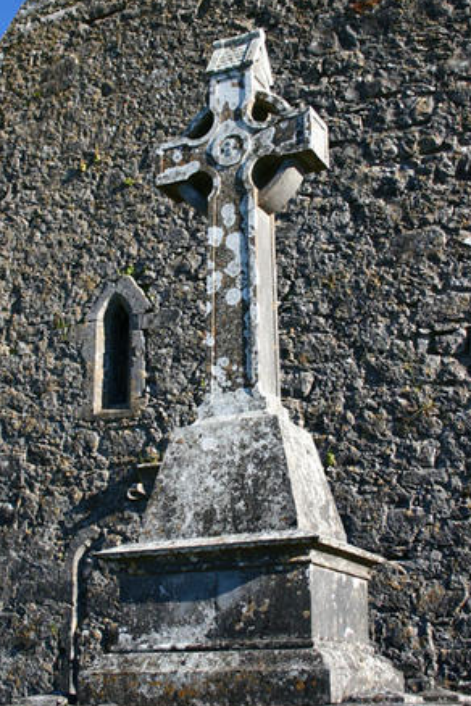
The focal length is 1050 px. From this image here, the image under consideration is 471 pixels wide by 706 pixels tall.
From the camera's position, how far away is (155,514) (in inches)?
184

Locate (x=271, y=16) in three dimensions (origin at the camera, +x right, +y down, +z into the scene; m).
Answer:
(0.34, -3.19, 10.01)

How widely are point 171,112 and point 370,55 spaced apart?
2038mm

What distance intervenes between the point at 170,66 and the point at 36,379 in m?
3.35

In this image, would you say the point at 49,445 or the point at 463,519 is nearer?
the point at 463,519

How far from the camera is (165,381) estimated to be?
9470 mm

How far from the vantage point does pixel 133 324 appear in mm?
9772

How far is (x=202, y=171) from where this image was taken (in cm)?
530

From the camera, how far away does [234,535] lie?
4410mm

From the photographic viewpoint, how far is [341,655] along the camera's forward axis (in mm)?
4192

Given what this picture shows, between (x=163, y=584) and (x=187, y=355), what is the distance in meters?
5.10

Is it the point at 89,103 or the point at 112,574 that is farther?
the point at 89,103

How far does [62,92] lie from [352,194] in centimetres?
354

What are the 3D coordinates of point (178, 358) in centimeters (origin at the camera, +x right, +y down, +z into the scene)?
(-52, 5, 949)

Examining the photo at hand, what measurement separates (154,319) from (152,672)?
5679 mm

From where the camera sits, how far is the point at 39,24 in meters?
11.3

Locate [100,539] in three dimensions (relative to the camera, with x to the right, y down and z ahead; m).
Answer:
(-1.18, 1.64, 9.24)

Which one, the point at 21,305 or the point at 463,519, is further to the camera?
the point at 21,305

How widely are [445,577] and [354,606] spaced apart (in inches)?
135

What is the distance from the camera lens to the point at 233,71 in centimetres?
538

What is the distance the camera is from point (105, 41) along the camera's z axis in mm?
10822
